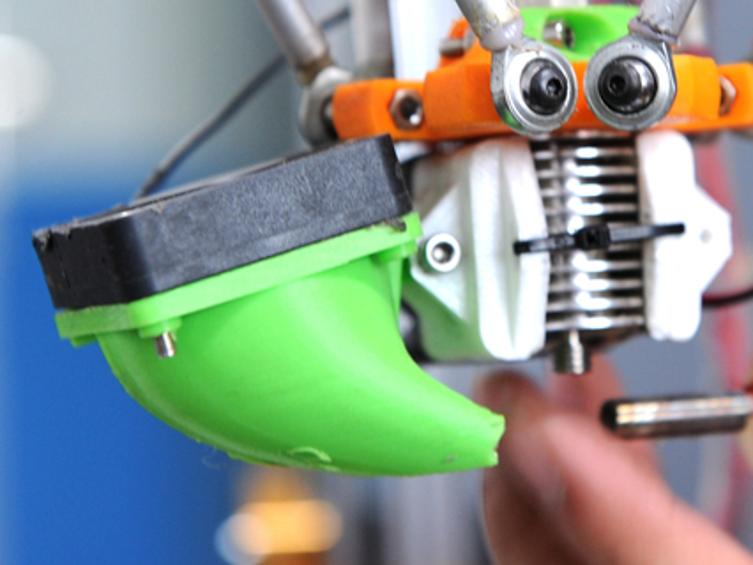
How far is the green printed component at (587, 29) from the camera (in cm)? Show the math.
Edge pixels: (523, 17), (636, 12)
True size ~ 1.6 cm
Size in the image = sqrt((636 - 523)**2 + (17 - 12)**2) = 113 px
Focal length ~ 3090 px
Distance from the camera = focal length * true size / size in the image = 3090 * 1.6 / 113 = 43.8 cm
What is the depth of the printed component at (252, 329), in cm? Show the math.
Edge pixels: (56, 326), (421, 230)
True size ~ 5.1 cm
Size in the image = sqrt((421 - 56)**2 + (326 - 230)**2) = 377 px
Distance from the camera = focal length * true size / size in the image = 3090 * 5.1 / 377 = 41.8 cm
